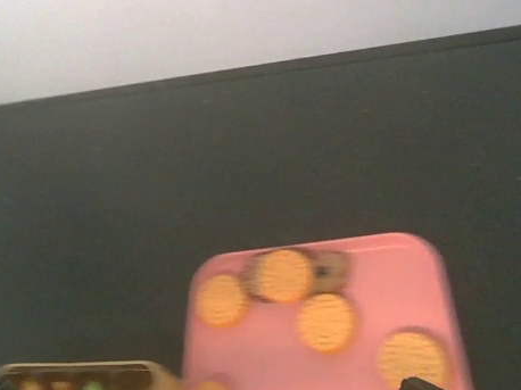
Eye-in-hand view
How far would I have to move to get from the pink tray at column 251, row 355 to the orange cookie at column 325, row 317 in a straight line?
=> 7.3 cm.
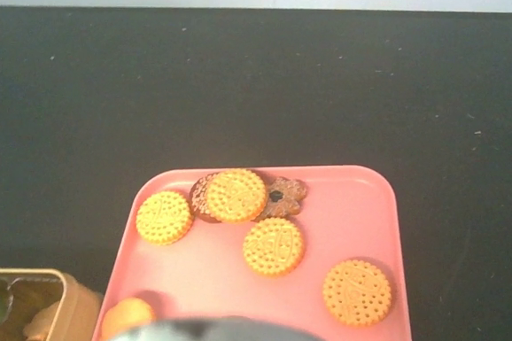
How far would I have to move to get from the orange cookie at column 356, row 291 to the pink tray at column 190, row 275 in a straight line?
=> 12.7 cm.
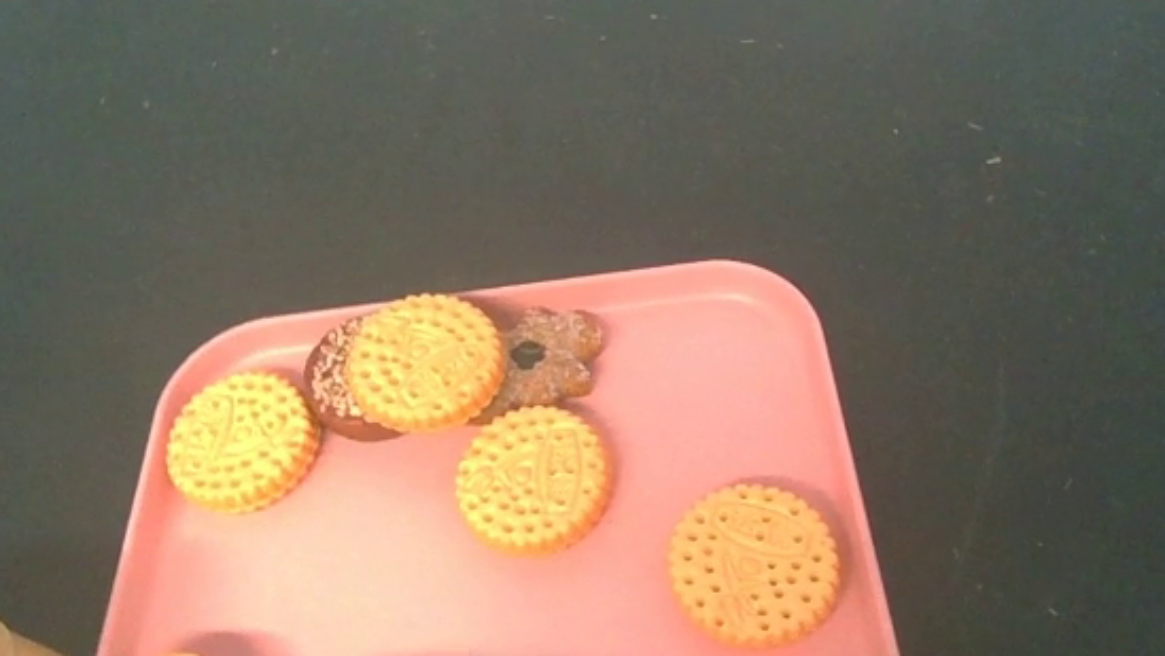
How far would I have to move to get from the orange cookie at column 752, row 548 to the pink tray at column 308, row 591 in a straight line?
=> 13.1 cm.
